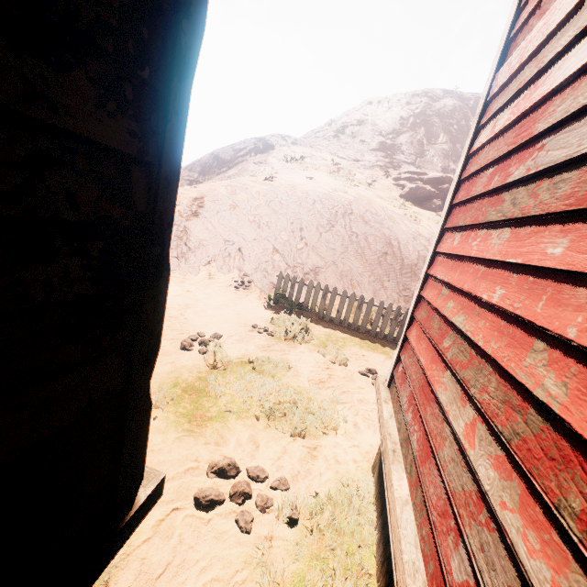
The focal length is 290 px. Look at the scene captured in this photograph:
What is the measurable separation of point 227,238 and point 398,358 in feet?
29.1

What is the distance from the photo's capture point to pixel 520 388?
3.60 feet

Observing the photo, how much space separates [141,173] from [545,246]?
1.53 meters

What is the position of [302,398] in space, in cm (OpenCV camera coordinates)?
(12, 150, 420)

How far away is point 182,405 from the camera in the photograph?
360cm

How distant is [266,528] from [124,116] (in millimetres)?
2911

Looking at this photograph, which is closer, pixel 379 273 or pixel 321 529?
pixel 321 529

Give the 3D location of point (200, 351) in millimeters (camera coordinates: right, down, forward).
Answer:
(-1566, 980, 4938)

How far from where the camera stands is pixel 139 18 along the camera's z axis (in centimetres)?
80

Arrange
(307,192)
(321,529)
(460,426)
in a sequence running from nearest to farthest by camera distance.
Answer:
1. (460,426)
2. (321,529)
3. (307,192)

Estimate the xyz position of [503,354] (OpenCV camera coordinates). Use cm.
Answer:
(88, 26, 123)

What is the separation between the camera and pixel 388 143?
30719 millimetres

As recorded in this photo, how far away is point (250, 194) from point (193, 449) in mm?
12100

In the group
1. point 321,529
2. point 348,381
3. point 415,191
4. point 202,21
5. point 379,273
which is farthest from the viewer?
point 415,191

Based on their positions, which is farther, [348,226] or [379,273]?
[348,226]

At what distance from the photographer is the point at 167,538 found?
86.4 inches

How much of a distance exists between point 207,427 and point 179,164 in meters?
3.09

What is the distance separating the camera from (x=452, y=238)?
2381 mm

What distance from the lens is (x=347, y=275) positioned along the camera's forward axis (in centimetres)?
1082

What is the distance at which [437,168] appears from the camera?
94.4 ft

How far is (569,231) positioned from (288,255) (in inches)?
391

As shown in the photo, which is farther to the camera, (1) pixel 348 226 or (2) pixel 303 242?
(1) pixel 348 226

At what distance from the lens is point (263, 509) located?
2.55m
